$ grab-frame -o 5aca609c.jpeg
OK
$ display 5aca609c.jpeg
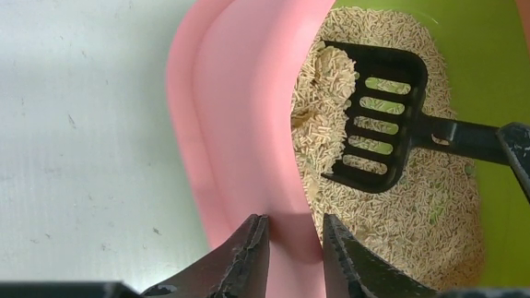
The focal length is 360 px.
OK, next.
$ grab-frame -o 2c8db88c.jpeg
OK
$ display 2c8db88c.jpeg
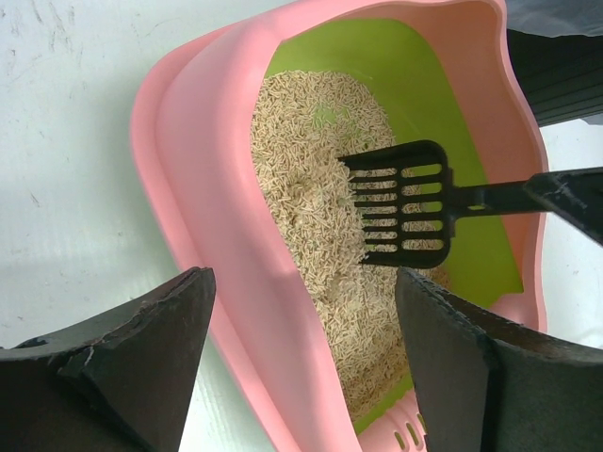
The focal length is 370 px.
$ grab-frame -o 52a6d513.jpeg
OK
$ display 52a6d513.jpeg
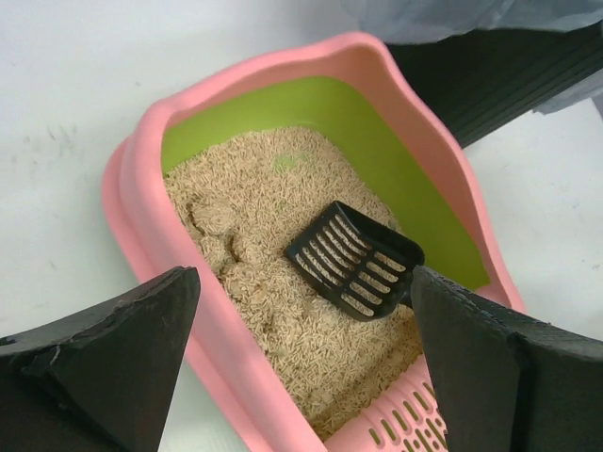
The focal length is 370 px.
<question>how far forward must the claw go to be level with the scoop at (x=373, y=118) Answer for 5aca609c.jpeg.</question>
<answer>121 mm</answer>
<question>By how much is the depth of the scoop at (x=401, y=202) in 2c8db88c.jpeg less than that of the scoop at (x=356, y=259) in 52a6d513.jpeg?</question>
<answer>76 mm</answer>
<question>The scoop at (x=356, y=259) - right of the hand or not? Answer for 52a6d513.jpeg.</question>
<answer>yes</answer>
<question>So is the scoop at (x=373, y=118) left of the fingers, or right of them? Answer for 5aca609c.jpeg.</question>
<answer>right</answer>
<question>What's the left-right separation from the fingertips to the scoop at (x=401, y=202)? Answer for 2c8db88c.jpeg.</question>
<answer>right: 82 mm</answer>
